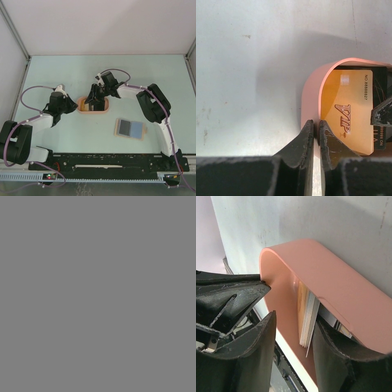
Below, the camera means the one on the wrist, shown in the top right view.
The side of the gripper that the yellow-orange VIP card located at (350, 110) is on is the right.
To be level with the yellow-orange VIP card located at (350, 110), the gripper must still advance 1.1 inches.
